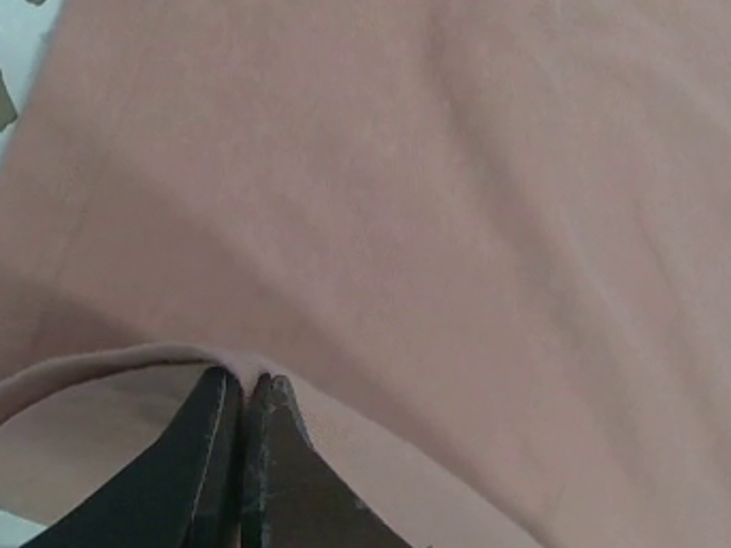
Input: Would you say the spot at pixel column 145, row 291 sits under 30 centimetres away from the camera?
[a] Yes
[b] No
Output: [a] Yes
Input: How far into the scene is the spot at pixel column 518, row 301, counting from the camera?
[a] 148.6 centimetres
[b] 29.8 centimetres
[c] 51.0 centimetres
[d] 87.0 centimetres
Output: [b] 29.8 centimetres
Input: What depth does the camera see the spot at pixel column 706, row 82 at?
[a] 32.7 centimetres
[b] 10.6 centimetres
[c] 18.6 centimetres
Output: [a] 32.7 centimetres
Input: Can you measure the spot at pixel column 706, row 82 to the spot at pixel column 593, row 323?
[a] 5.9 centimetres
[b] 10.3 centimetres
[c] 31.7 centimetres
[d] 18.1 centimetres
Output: [b] 10.3 centimetres
